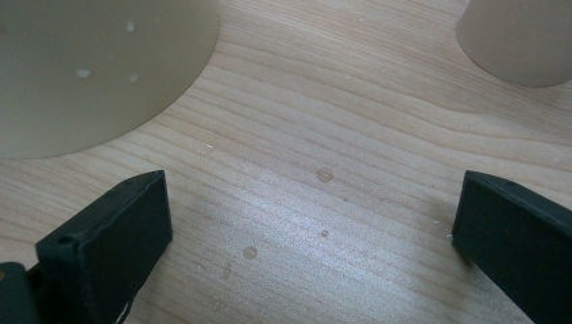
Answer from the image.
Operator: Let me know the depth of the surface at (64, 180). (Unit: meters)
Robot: 0.105 m
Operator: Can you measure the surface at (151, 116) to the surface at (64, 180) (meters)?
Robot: 0.038 m
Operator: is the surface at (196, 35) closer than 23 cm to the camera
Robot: yes
